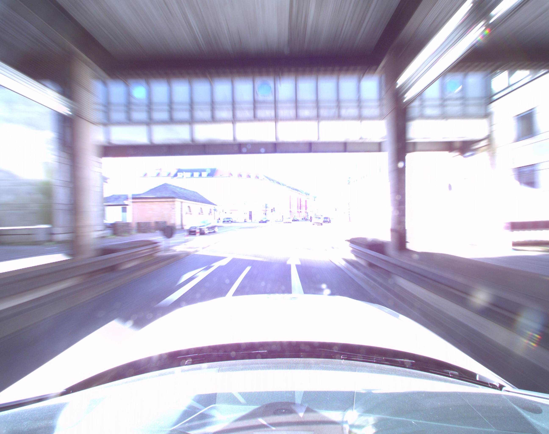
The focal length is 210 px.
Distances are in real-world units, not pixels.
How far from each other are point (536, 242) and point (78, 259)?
44.4ft

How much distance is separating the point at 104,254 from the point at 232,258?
3.72 meters

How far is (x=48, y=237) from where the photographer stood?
1119 centimetres

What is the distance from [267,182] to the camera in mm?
75682

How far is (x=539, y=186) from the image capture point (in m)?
9.44

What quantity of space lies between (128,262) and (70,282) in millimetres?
1669

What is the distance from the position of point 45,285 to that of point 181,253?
4.65 meters

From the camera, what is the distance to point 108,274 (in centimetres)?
513

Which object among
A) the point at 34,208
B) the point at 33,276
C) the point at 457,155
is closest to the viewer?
the point at 33,276

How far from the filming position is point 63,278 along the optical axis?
13.2ft

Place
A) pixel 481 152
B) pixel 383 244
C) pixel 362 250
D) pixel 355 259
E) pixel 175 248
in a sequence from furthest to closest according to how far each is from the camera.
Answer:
1. pixel 481 152
2. pixel 175 248
3. pixel 355 259
4. pixel 362 250
5. pixel 383 244

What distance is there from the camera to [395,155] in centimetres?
483

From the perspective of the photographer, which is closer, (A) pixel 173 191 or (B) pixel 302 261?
(B) pixel 302 261

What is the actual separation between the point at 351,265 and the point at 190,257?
19.5ft

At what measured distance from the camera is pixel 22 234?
1125 cm

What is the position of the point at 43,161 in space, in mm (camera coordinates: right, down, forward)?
(-12829, -2932, 11238)

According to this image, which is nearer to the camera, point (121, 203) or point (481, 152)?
point (481, 152)

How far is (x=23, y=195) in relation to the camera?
11.2 meters

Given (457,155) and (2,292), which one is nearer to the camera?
(2,292)

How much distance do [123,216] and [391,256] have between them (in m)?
40.8

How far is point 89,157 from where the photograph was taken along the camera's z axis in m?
5.07

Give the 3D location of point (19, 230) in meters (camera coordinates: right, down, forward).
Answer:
(-14.15, 0.77, 11.23)

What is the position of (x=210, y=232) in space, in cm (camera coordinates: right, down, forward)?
(-646, 159, 1941)
